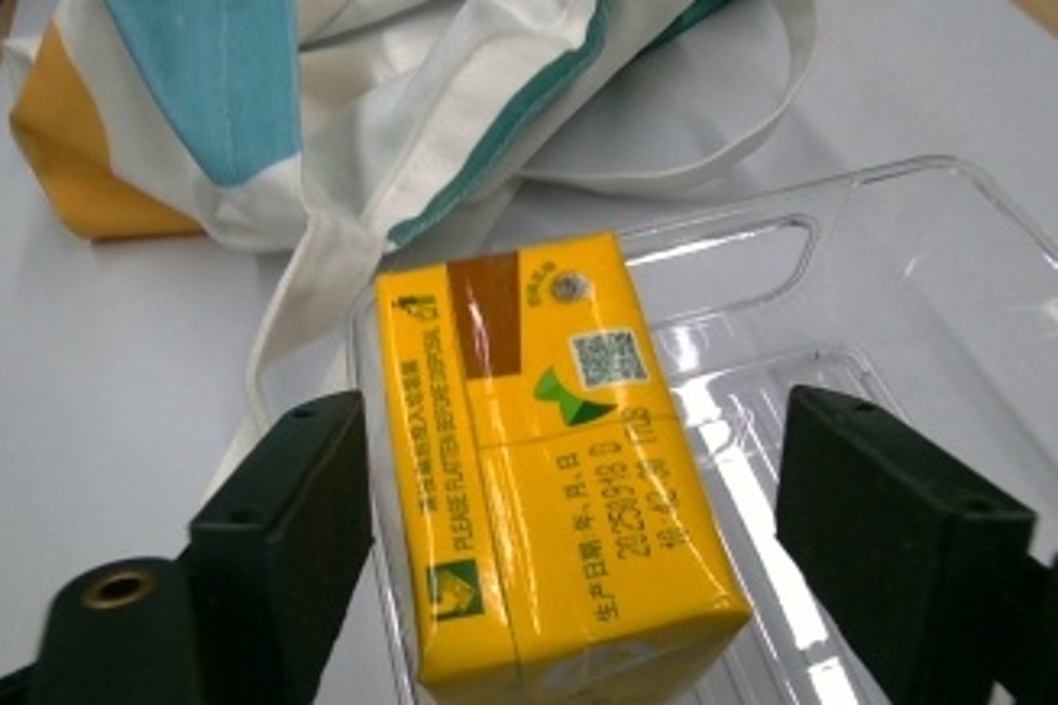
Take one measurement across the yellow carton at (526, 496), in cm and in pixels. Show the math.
Real size ≈ 3.8 cm
Endpoints: (405, 520), (694, 464)
Size in the image = sqrt((694 - 405)^2 + (520 - 464)^2) = 294 px
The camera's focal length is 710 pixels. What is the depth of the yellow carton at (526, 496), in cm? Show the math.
Distance = focal length * real size / size in the image = 710 * 3.8 / 294 = 9.2 cm
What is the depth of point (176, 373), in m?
0.247
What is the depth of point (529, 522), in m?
0.089
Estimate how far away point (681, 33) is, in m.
0.350
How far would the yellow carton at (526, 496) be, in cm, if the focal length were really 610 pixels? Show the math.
Distance = focal length * real size / size in the image = 610 * 3.8 / 294 = 7.9 cm
